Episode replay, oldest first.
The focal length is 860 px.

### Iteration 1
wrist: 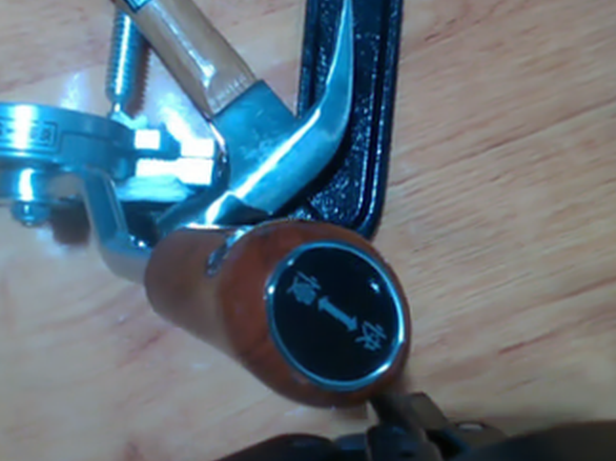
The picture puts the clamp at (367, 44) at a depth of 0.41 metres.
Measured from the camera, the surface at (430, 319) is 0.42 metres away.
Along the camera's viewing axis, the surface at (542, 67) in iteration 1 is 0.43 metres out.

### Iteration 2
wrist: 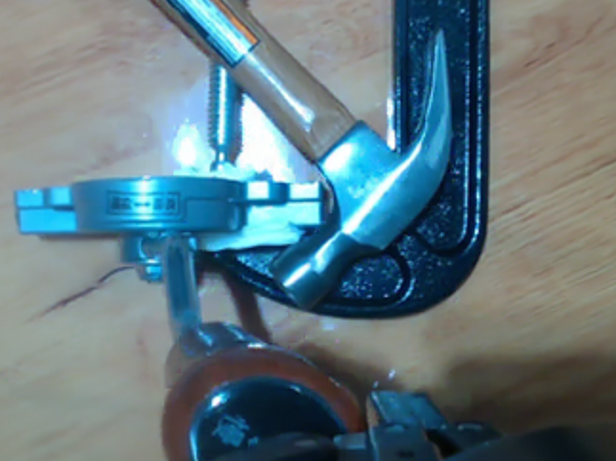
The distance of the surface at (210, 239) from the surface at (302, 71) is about 0.09 metres.

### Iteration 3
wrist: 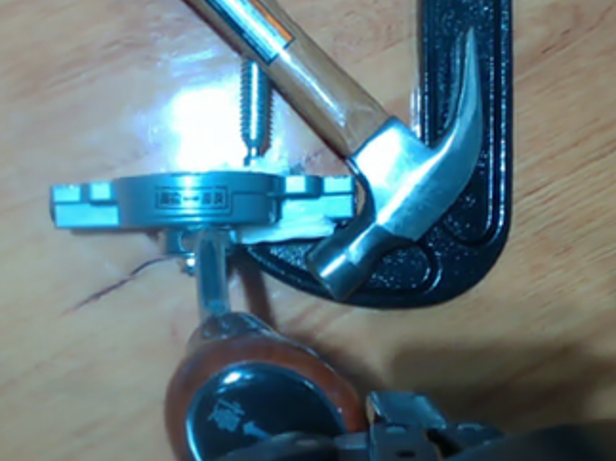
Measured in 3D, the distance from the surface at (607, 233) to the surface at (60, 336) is 0.29 metres.

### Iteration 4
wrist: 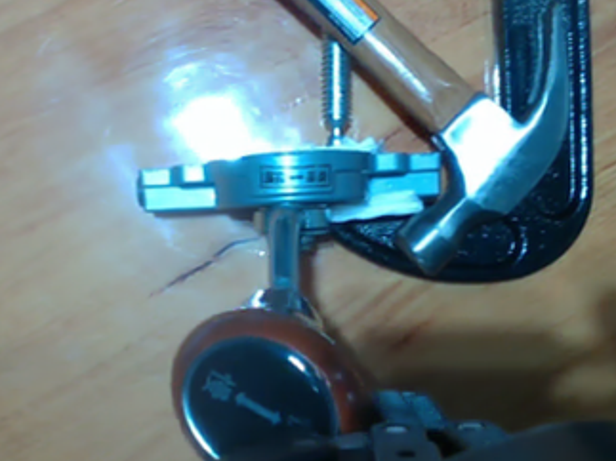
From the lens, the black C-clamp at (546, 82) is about 0.41 metres away.
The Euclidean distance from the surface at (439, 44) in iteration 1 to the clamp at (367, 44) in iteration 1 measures 0.04 metres.

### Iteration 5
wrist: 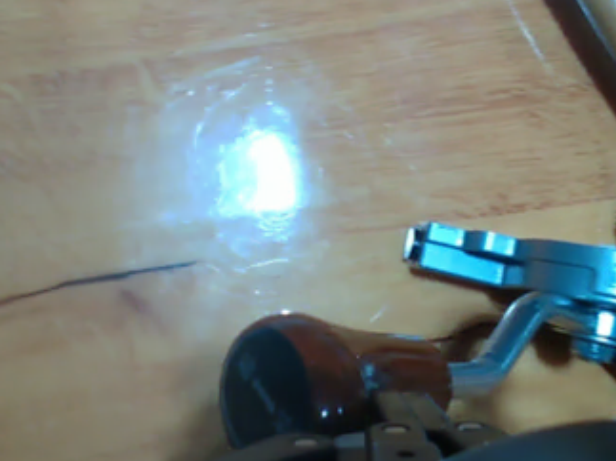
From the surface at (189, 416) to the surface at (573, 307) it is 0.18 metres.
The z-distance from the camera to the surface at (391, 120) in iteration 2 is 0.44 metres.
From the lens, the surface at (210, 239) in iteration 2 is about 0.40 metres away.
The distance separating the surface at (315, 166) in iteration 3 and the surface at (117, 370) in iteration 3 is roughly 0.15 metres.
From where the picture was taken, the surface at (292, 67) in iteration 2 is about 0.40 metres away.
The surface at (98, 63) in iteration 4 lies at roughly 0.45 metres from the camera.
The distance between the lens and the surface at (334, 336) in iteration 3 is 0.45 metres.
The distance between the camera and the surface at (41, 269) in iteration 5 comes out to 0.41 metres.
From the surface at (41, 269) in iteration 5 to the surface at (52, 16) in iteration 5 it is 0.13 metres.
